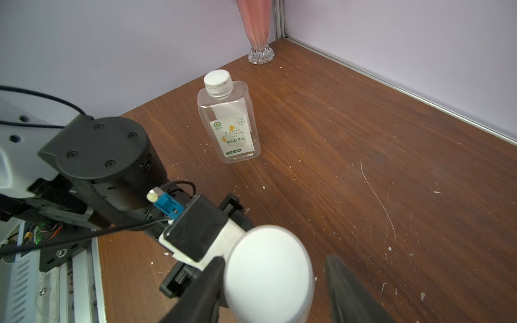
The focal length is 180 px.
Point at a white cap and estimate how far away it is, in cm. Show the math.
Position in the image: (218, 82)
Edges: (214, 70), (223, 97)
Span in the image = √((223 − 214)² + (97 − 70)²) = 28 px
True span ≈ 4.2 cm
Depth = focal length × true span ÷ span in the image = 180 × 4.2 ÷ 28 = 27.0 cm
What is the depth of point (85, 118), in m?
0.156
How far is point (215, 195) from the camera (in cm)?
34.2
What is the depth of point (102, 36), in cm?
43.7
